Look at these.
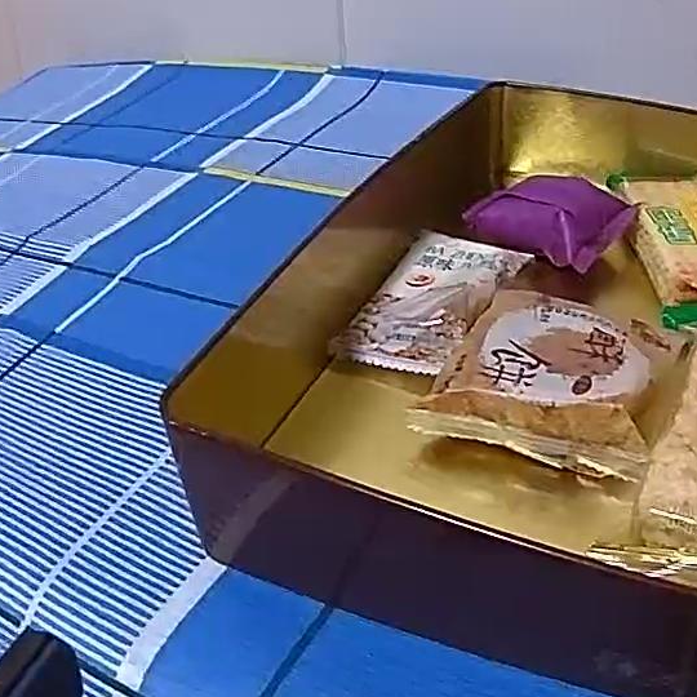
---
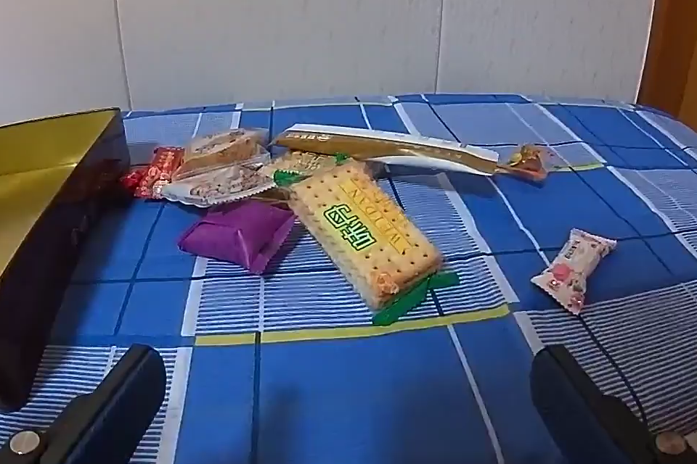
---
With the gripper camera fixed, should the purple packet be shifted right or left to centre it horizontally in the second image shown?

right

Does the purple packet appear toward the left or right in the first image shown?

right

